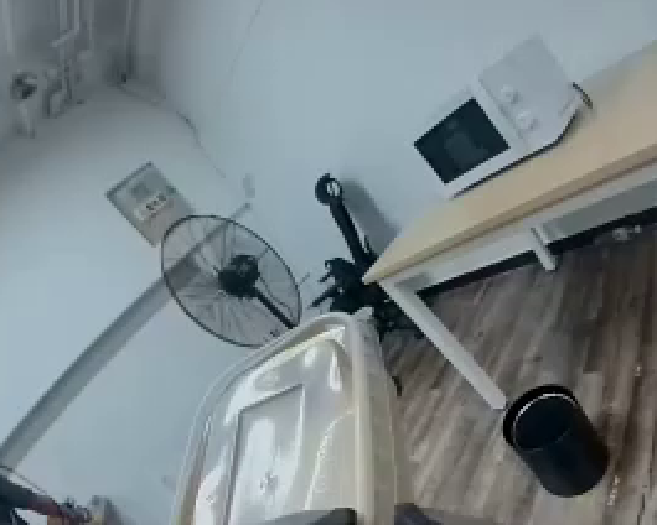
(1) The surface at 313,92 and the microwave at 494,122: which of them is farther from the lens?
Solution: The surface at 313,92.
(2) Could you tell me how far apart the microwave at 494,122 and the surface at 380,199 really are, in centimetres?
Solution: 159 centimetres.
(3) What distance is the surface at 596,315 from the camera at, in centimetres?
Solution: 134 centimetres.
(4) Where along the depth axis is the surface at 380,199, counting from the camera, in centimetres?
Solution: 253 centimetres.
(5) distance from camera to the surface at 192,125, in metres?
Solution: 3.22 metres.
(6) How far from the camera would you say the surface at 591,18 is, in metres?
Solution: 1.20 metres.
